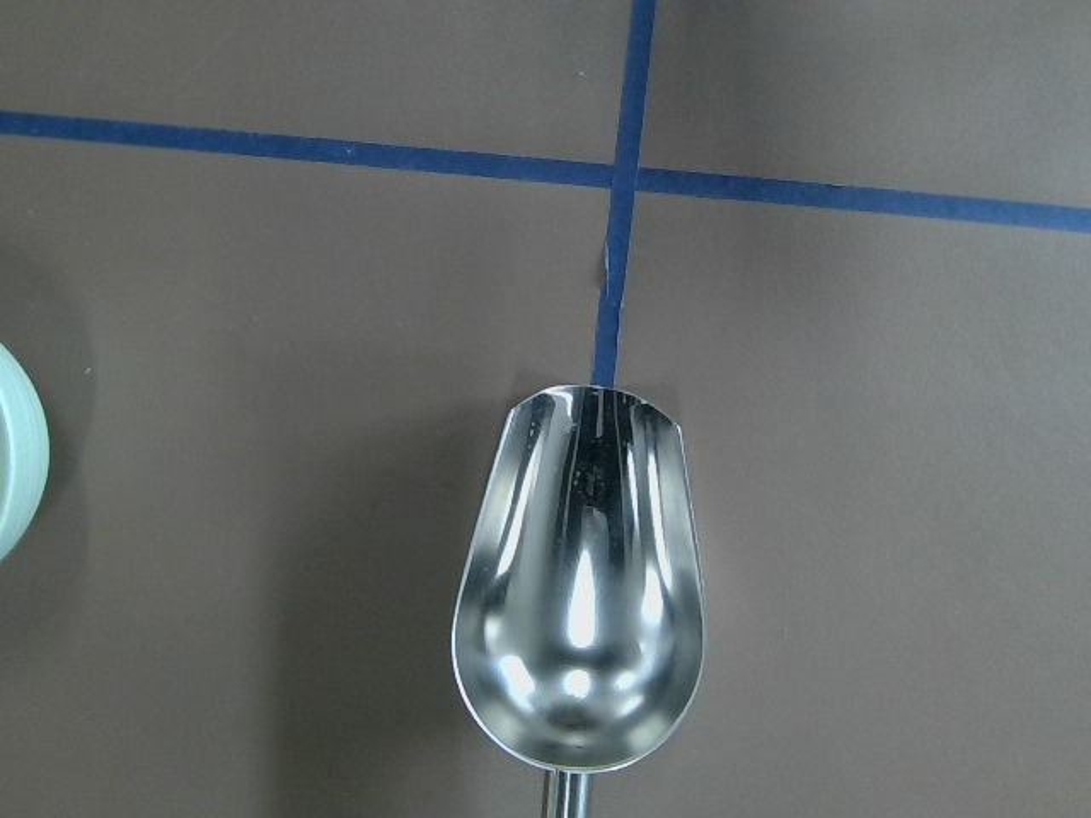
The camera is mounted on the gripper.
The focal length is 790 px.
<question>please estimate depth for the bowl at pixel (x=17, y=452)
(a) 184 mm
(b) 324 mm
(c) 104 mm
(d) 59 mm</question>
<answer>b</answer>
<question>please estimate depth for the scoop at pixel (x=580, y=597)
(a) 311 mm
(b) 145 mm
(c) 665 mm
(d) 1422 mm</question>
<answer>a</answer>
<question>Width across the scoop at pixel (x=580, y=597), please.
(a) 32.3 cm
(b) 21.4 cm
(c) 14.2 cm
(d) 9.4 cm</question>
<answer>d</answer>
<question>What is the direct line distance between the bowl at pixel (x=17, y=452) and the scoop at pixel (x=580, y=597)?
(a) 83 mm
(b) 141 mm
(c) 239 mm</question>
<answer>c</answer>
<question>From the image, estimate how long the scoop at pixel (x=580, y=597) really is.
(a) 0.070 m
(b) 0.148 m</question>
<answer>b</answer>
